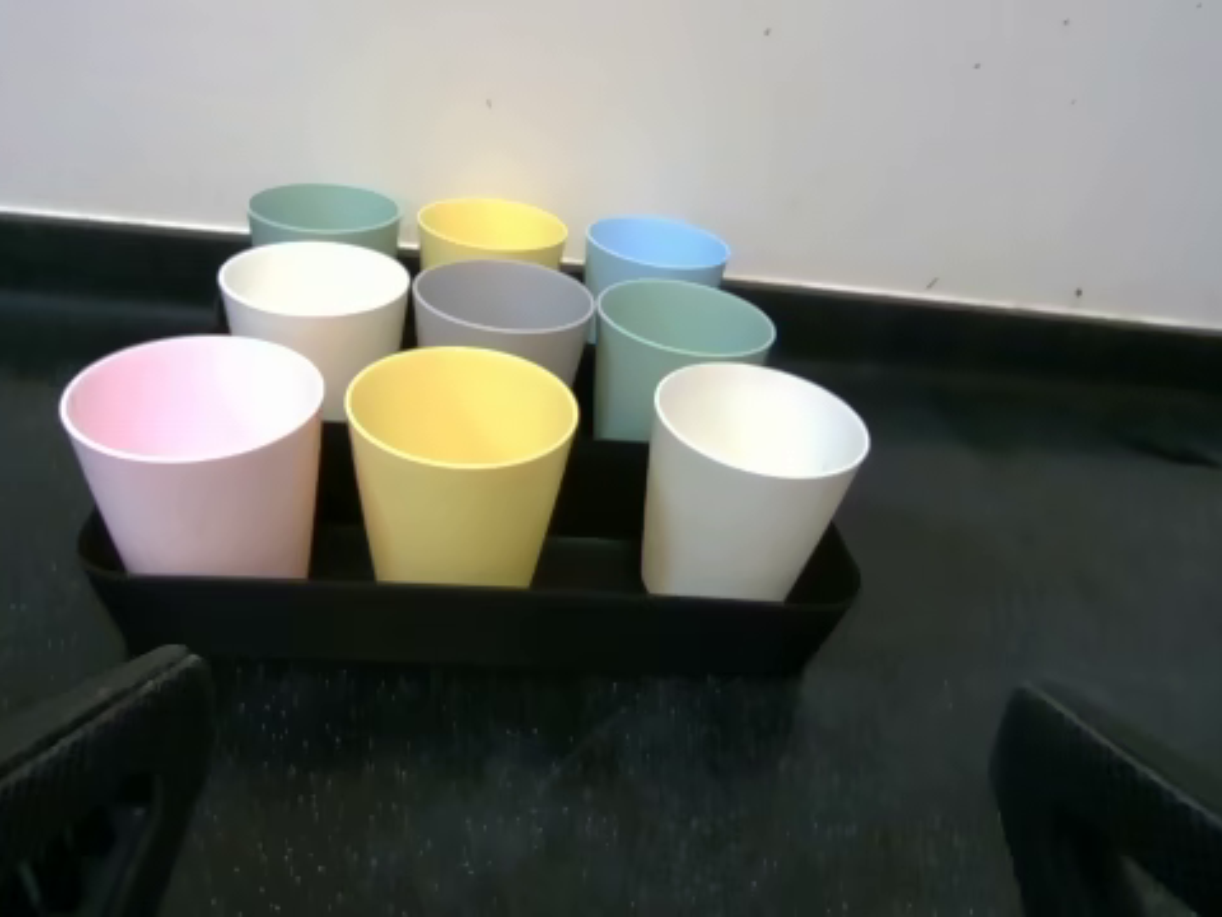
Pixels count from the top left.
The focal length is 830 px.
What's the distance to the white cup at (x=762, y=444) from the camera position? A rough figure will do. Spell it out. Answer: thirty-three centimetres
What's the distance to the black tray at (x=586, y=622) from the camera position? A rough figure will do. Spell it out. Answer: twenty-nine centimetres
What's the distance to the pink cup at (x=189, y=411) from the camera position? A rough figure will do. Spell it out. Answer: twenty-nine centimetres
What's the distance to the yellow cup at (x=462, y=411) from the camera position? A rough figure will do. Spell it out. Answer: thirty-two centimetres
